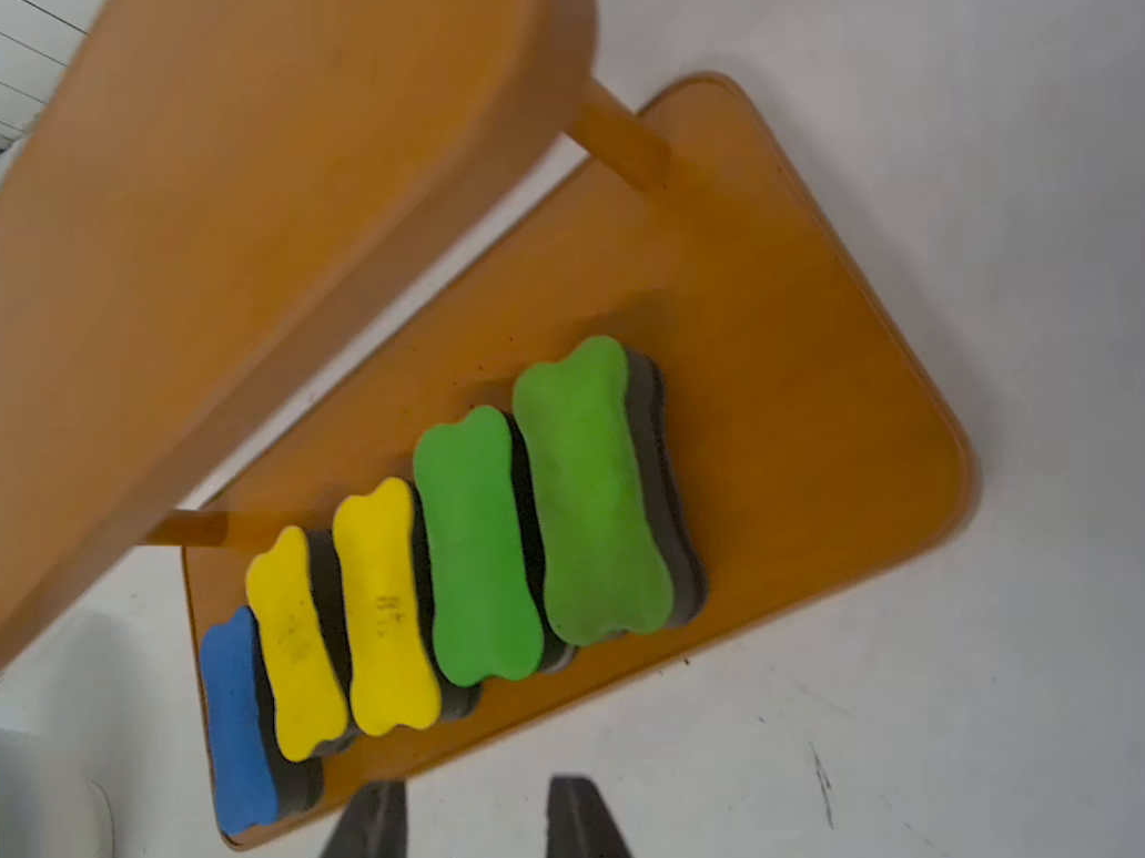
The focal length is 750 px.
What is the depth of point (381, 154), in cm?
8.9
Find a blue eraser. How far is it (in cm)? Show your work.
Pixel: (269, 786)
Edge pixels: (206, 633), (279, 819)
Size in the image = √((279 - 206)² + (819 - 633)²) = 200 px
True size ≈ 7.3 cm
Depth = focal length · true size / size in the image = 750 · 7.3 / 200 = 27.4 cm
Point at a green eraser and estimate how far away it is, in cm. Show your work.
Pixel: (624, 569)
Edge pixels: (575, 350), (631, 631)
Size in the image = √((631 - 575)² + (631 - 350)²) = 287 px
True size ≈ 6.9 cm
Depth = focal length · true size / size in the image = 750 · 6.9 / 287 = 18.0 cm
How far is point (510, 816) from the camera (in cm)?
22.7
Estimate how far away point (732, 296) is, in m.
0.20
